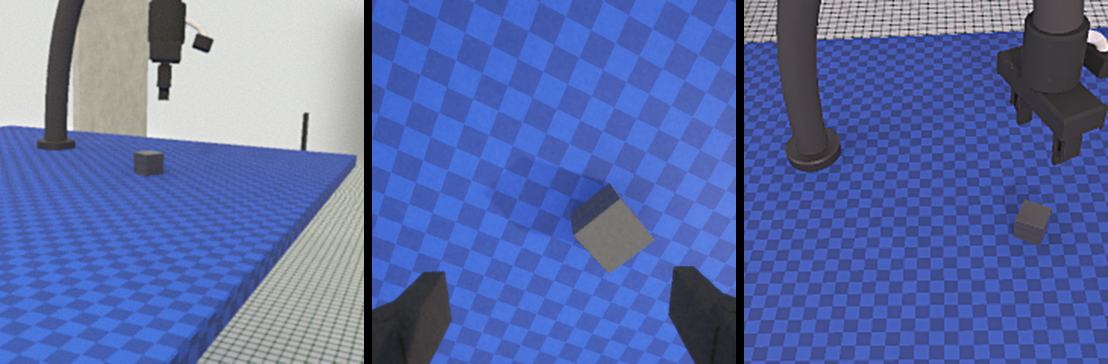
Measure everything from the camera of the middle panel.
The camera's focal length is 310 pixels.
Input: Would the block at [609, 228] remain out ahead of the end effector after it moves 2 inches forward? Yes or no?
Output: Yes.
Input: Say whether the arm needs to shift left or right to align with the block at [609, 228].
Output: Right.
